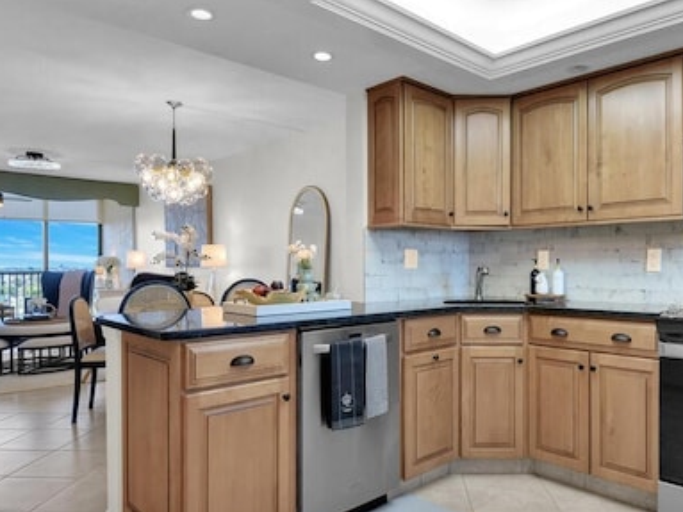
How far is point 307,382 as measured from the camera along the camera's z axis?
2287 mm

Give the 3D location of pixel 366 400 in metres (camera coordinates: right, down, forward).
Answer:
(0.12, 0.66, 2.41)

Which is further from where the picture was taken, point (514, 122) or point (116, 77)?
point (116, 77)

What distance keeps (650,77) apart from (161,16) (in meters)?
2.36

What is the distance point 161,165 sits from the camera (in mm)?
5470

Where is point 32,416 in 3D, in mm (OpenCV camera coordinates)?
(-2385, 1269, 4463)

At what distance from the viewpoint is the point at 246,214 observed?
6848 mm

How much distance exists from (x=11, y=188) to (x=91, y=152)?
2.02 meters

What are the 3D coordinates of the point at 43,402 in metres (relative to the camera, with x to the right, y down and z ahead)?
(-2.55, 1.28, 4.94)

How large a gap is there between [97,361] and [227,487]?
284 cm

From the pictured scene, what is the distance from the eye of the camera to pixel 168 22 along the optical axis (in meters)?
2.51

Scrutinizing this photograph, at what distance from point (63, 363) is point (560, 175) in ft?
19.8

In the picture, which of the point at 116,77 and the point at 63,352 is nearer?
the point at 116,77

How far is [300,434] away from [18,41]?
304 cm

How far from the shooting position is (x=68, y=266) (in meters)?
9.75

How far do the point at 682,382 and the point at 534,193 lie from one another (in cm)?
136

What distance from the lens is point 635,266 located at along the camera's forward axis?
2.93 meters

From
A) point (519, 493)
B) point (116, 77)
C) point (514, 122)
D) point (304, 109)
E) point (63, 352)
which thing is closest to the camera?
point (519, 493)

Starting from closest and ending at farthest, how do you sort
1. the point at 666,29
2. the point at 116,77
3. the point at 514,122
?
the point at 666,29 < the point at 514,122 < the point at 116,77

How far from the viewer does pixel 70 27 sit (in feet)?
10.9

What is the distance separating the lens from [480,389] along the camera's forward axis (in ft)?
9.61

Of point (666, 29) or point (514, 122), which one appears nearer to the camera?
point (666, 29)

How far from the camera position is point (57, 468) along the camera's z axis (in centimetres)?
330
